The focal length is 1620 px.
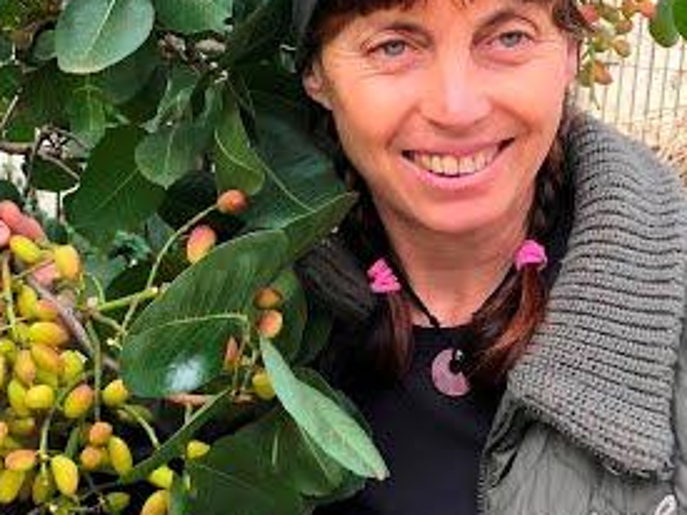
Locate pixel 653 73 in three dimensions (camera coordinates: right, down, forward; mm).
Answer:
(1094, -648, 5763)

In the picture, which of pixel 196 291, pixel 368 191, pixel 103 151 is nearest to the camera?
pixel 196 291

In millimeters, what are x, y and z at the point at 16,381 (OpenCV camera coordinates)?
(-212, 80, 1043)

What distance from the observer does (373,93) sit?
1.22 m

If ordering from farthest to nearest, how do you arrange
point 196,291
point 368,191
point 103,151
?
1. point 368,191
2. point 103,151
3. point 196,291

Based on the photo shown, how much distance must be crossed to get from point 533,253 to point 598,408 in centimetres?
17

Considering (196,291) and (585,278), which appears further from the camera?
(585,278)

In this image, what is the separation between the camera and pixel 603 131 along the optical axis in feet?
4.45

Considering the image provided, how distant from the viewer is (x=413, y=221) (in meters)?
1.35

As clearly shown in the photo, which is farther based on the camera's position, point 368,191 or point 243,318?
point 368,191

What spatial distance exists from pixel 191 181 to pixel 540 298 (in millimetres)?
301

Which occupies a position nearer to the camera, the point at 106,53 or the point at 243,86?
the point at 106,53

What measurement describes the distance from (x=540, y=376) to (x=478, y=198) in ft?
0.47

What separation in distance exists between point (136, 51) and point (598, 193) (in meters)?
0.41

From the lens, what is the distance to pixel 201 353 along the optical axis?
103cm

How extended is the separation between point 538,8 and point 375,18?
12 cm

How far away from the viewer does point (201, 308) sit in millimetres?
1012

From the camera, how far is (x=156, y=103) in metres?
1.16

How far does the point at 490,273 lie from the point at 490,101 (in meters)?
0.22

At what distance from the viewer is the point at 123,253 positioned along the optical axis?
1427mm

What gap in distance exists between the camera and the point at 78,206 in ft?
3.93

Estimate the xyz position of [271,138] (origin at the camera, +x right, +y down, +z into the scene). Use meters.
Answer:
(-0.05, -0.09, 1.20)

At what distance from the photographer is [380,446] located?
4.46 ft
